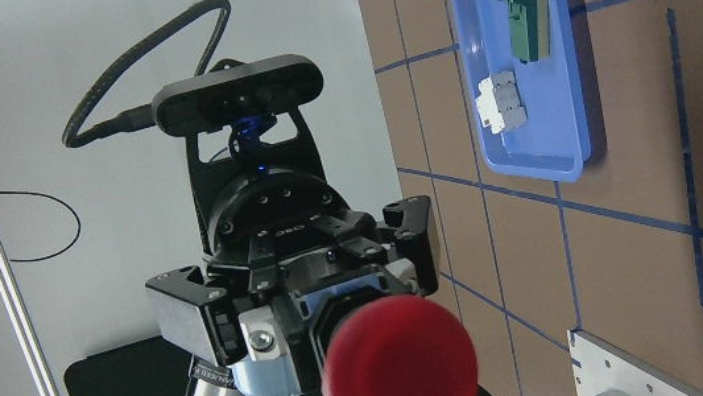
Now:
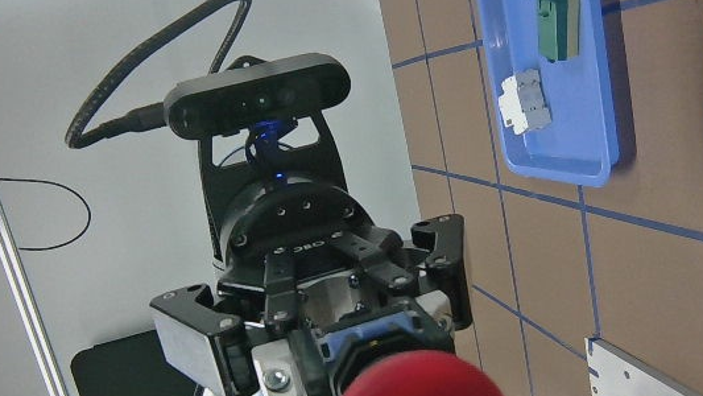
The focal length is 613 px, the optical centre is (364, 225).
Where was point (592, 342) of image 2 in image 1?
[574, 333]
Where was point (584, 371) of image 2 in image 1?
[568, 362]
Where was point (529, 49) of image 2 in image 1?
[503, 51]
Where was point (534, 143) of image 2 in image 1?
[512, 142]
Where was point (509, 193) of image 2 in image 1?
[491, 191]
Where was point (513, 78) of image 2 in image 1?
[489, 79]
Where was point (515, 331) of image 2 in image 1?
[501, 327]
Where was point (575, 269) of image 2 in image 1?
[555, 263]
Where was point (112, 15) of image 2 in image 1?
[97, 27]
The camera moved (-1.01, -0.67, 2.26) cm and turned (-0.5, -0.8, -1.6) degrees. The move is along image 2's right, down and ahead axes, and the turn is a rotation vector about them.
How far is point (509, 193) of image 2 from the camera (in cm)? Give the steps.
Same point in image 1: (491, 191)
Lens distortion: small
Without the rotation = (491, 191) rotated by (0.5, 0.8, 1.6) degrees = (501, 189)
Shift in x = 501 - 509 = -8 px, too small to triangulate
Estimated depth ≈ 100.8 cm
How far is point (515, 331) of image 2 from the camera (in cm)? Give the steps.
Same point in image 1: (501, 327)
Lens distortion: small
Without the rotation = (501, 327) rotated by (0.5, 0.8, 1.6) degrees = (507, 326)
Shift in x = 507 - 515 = -8 px, too small to triangulate
Estimated depth ≈ 113.3 cm
